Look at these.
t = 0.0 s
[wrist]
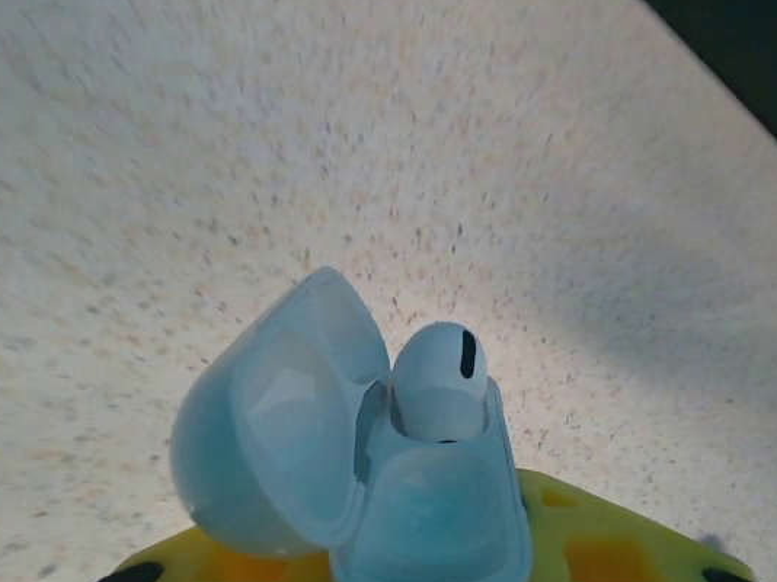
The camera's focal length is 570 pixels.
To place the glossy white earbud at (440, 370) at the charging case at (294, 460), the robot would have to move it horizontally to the left in the image.
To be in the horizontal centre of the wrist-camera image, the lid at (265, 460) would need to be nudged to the right.
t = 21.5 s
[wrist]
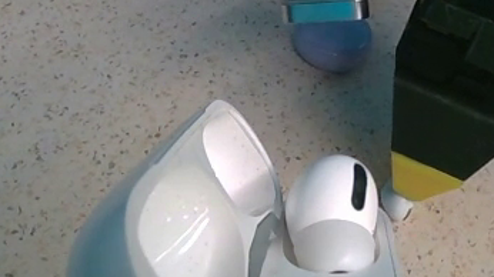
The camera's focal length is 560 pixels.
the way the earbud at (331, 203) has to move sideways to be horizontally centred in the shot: left.
